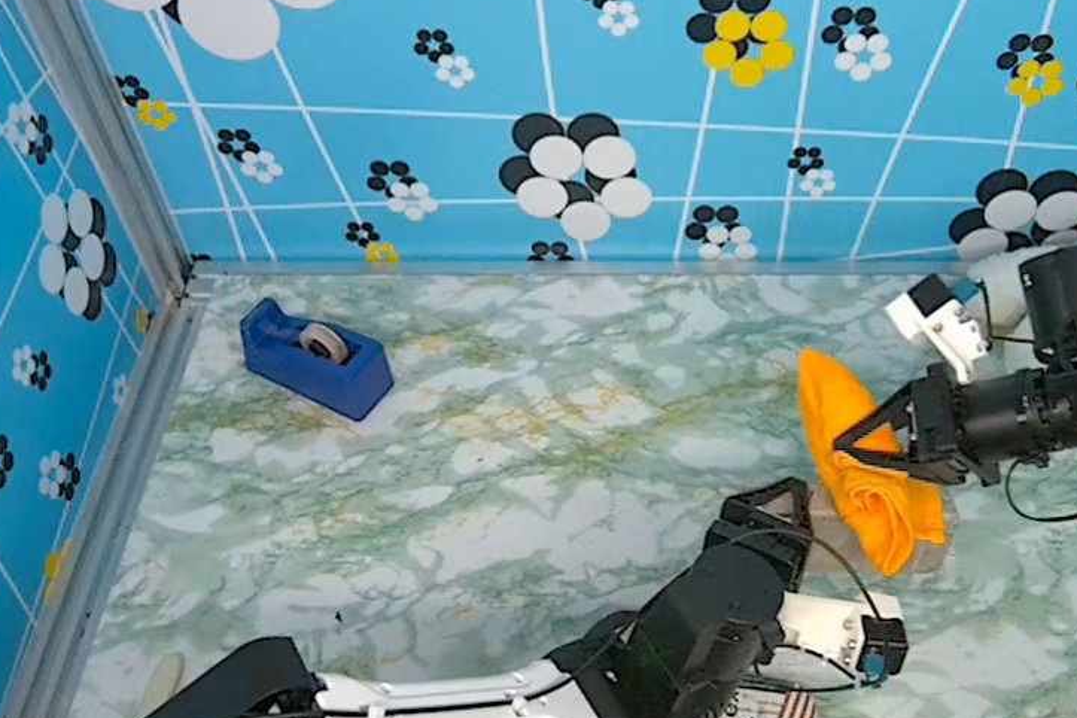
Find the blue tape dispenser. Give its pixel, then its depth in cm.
(343, 373), 107.1 cm
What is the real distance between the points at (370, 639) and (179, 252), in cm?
54.4
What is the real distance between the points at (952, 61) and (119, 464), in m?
0.928
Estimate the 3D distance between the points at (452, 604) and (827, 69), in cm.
62.3
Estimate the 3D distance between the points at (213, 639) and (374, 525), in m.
0.169
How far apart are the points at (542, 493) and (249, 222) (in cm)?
47.9
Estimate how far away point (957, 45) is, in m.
1.058
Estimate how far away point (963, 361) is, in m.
0.758
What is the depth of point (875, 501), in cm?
75.3
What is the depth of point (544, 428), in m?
1.090
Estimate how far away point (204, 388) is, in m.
1.125
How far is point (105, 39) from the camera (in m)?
1.039
